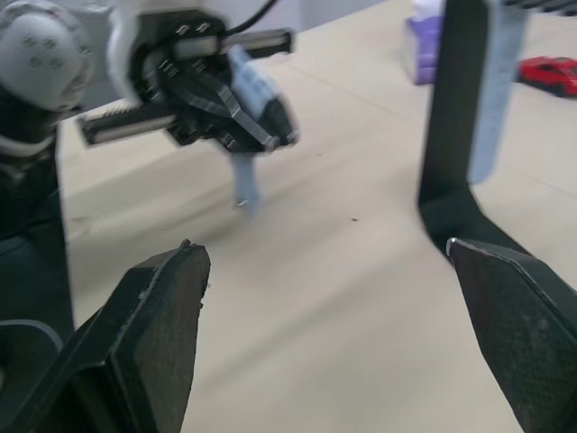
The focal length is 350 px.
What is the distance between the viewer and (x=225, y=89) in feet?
0.473

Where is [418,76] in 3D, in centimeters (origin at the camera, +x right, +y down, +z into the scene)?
(16.8, -18.1, 46.5)

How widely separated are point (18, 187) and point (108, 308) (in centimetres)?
29.4

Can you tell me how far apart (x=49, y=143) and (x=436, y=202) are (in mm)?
304

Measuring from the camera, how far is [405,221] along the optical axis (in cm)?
29.4

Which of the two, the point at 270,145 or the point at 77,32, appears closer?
the point at 270,145

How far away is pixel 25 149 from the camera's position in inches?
10.27

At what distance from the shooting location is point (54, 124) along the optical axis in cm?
26.0

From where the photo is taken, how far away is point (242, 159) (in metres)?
0.172

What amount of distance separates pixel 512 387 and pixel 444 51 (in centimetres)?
18.4

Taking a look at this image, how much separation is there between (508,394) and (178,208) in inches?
12.53

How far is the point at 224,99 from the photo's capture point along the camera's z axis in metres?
0.143

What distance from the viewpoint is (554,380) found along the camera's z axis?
0.061m

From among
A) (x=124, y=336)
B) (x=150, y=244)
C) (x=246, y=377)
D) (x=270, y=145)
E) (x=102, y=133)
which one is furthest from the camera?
(x=150, y=244)

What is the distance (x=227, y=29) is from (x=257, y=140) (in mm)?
81

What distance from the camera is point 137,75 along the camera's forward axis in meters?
0.184

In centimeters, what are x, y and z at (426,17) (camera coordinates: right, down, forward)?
(17.8, -25.6, 46.2)

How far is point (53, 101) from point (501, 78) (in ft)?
0.951

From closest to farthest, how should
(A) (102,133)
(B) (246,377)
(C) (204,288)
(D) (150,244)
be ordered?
(C) (204,288), (A) (102,133), (B) (246,377), (D) (150,244)

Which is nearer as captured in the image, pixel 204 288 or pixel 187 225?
pixel 204 288

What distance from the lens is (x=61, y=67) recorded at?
222 mm

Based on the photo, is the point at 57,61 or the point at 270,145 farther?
the point at 57,61

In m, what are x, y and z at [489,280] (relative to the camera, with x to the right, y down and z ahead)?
(0.045, 0.015, 0.081)
